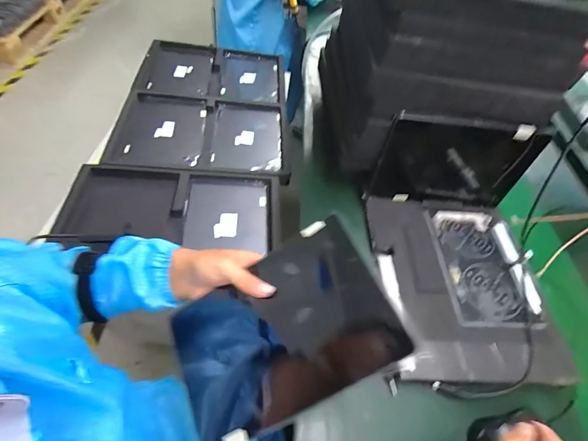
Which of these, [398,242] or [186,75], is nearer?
[398,242]

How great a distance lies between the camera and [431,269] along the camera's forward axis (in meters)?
0.51

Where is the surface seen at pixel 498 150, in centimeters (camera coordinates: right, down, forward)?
(43.9, -15.0, 68.4)

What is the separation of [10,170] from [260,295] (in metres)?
1.57

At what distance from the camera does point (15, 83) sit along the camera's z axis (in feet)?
4.83

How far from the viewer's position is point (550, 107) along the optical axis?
0.47m

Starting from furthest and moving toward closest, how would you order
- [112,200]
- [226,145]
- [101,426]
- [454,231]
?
[226,145] → [112,200] → [454,231] → [101,426]

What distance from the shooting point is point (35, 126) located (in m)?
1.46

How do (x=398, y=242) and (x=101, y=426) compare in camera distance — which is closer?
(x=101, y=426)

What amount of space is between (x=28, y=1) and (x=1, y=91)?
22.82 inches

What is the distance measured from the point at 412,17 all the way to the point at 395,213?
302 millimetres

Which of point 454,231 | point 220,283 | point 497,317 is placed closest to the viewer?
point 220,283

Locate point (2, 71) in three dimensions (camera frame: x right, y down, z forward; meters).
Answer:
(-1.337, -0.682, 1.462)

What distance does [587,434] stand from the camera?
61.1 cm

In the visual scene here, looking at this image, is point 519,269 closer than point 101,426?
No

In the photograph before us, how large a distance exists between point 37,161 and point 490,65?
174.2cm

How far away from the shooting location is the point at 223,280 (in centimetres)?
36.7

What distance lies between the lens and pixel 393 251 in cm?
52.9

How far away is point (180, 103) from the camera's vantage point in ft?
2.77

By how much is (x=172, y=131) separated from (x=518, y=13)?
69.6 centimetres

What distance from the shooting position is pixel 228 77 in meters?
1.02

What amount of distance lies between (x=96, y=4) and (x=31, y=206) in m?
1.43

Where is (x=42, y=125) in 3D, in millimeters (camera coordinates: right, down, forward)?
(-1179, -445, 1494)
